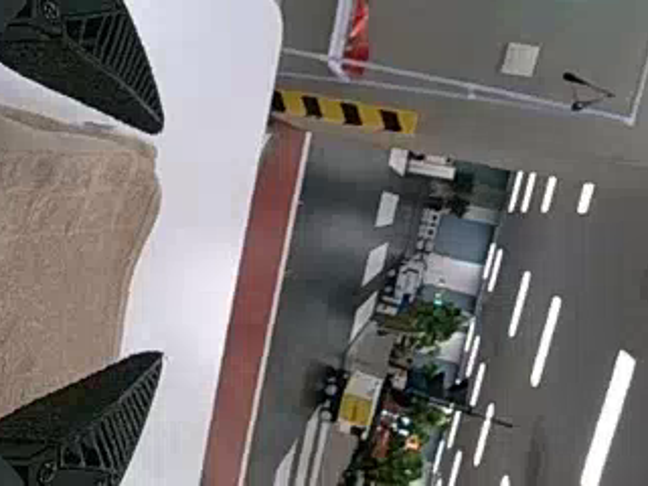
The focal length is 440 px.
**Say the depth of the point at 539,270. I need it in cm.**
Roughly 723.0 centimetres.

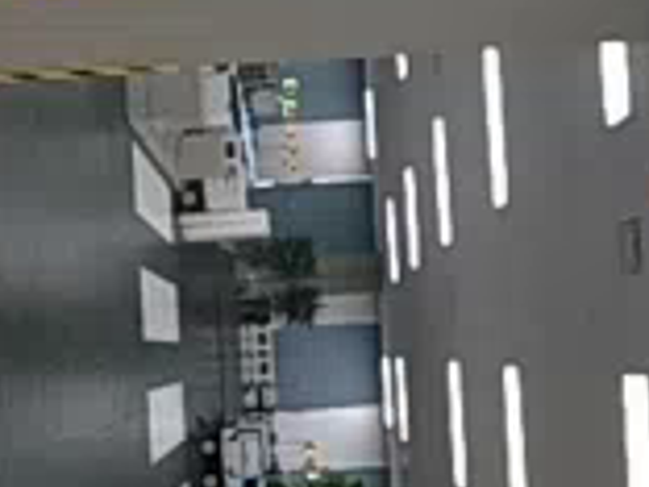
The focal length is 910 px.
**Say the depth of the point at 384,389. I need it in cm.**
Roughly 1088.6 centimetres.

